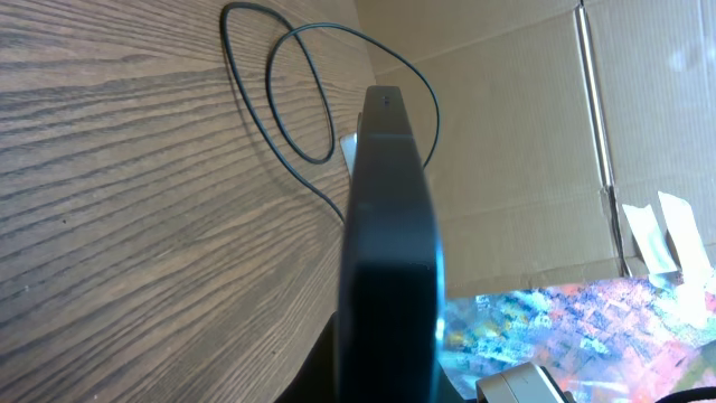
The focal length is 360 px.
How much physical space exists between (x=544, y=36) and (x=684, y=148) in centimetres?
36.3

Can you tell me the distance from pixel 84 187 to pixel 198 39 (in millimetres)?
160

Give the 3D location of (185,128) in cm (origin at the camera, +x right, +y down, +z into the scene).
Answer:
(-11.9, -5.1, 24.8)

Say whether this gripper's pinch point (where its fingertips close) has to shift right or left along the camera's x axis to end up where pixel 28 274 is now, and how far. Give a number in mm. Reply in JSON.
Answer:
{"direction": "left", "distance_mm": 134}

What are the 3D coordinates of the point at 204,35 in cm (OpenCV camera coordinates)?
(-12.4, -13.4, 28.9)

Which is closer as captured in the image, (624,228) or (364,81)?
(364,81)

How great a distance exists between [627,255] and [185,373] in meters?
0.928

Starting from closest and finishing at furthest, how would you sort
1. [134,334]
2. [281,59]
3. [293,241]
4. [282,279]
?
[134,334] → [282,279] → [293,241] → [281,59]

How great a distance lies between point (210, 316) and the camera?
0.763 ft

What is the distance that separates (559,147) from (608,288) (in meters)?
0.362

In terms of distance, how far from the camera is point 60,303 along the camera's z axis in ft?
0.510

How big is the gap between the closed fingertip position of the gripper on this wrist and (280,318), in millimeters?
226

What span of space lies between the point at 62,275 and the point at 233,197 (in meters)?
0.130

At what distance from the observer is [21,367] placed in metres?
0.139

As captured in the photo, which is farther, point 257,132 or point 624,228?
point 624,228

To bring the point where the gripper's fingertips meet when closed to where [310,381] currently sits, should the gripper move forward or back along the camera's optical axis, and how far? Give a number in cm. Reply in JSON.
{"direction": "back", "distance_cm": 3.5}

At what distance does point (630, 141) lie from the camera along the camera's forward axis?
755mm

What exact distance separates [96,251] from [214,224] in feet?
0.277

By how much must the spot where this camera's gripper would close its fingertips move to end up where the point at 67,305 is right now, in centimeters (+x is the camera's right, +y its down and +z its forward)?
(-12.7, 1.1, 6.2)

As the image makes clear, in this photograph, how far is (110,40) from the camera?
0.208 meters

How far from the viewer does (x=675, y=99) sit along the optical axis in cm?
71.7

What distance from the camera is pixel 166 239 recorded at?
0.700ft

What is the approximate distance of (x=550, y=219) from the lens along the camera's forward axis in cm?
83.6

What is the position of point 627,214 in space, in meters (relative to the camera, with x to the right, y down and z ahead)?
(0.588, 0.026, 0.790)

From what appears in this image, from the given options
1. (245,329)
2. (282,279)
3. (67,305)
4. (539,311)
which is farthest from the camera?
(539,311)

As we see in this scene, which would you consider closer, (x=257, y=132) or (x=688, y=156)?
(x=257, y=132)

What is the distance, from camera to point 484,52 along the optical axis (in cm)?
79.8
